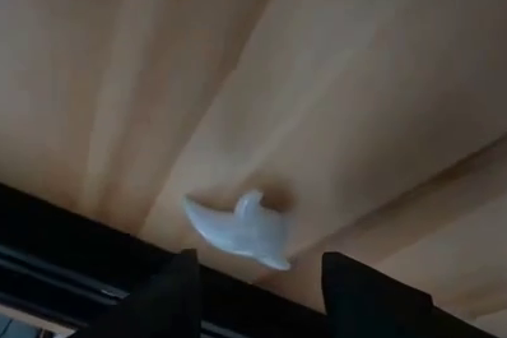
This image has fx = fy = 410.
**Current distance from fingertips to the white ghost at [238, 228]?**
roughly 1.7 centimetres

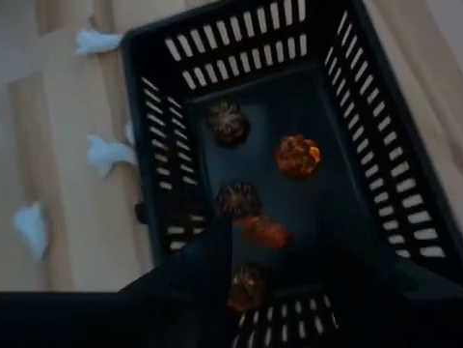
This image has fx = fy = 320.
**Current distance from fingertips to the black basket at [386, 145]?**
roughly 6.9 centimetres

